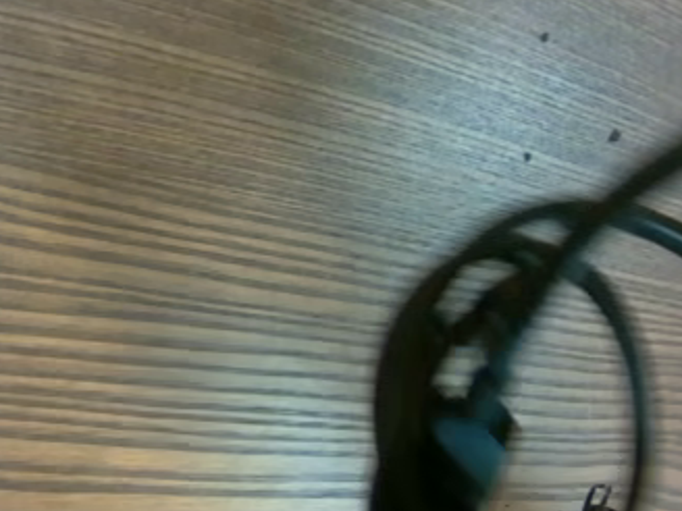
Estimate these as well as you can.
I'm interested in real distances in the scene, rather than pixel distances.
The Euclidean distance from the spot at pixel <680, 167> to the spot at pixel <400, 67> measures 5 inches.
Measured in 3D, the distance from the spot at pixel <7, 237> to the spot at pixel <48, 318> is 1 inch.
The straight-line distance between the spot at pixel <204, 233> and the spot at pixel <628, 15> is 6 inches.
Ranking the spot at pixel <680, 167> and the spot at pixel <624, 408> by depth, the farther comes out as the spot at pixel <624, 408>.
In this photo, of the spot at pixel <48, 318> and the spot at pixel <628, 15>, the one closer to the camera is the spot at pixel <48, 318>.
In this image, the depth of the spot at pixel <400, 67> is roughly 8 inches.
